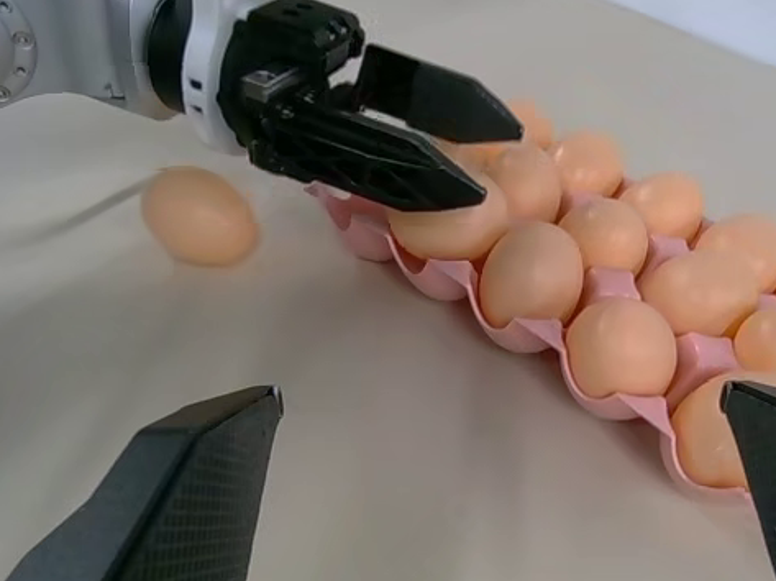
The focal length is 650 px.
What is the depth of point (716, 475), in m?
0.218
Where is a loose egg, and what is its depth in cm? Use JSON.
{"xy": [199, 215], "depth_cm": 27.8}
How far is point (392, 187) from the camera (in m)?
0.224
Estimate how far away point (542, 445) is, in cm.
24.9
